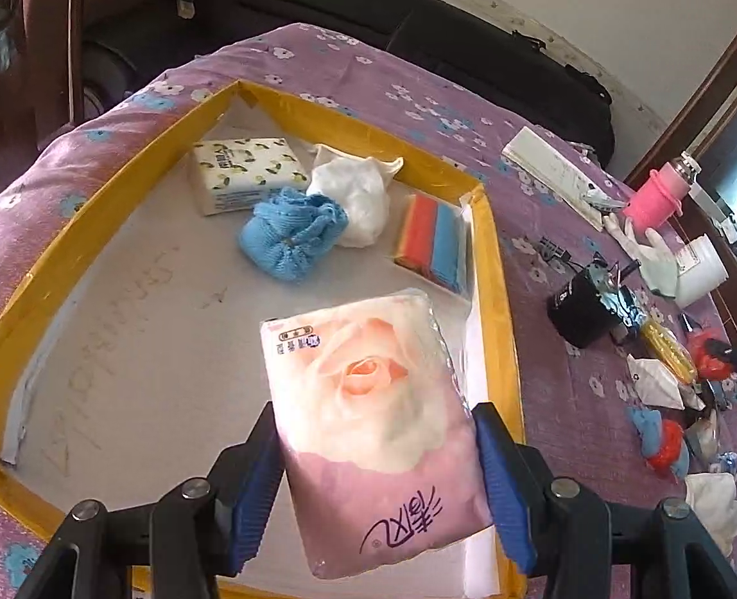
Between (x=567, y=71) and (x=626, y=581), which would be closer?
(x=626, y=581)

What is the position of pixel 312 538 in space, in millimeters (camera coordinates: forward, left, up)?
(93, 16, -65)

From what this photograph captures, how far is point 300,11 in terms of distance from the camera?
3.911 ft

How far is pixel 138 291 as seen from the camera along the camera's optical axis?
0.181 m

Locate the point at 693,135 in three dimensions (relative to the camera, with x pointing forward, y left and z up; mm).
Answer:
(1209, -1453, 753)

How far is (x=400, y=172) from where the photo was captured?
327 mm

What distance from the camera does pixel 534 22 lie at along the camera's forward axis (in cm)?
129.6

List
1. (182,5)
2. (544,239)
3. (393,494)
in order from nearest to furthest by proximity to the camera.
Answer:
1. (393,494)
2. (544,239)
3. (182,5)

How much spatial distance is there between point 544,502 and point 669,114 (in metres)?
2.251

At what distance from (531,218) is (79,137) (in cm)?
44.9

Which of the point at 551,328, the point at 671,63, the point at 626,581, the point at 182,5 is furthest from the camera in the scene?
the point at 671,63

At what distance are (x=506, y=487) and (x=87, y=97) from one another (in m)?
1.429

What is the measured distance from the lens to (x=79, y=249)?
0.157 m

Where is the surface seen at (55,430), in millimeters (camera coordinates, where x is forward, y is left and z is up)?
(123, 136, -55)

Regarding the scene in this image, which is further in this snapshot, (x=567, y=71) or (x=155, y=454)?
(x=567, y=71)

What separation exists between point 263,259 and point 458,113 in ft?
1.566

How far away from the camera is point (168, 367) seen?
0.546ft

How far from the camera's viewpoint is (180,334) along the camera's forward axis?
0.587 feet

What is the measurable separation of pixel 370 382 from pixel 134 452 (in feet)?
0.367

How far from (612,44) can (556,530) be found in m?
2.026

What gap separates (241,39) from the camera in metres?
1.212

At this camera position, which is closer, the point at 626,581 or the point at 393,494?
the point at 393,494

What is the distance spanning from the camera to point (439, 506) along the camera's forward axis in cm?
9.4
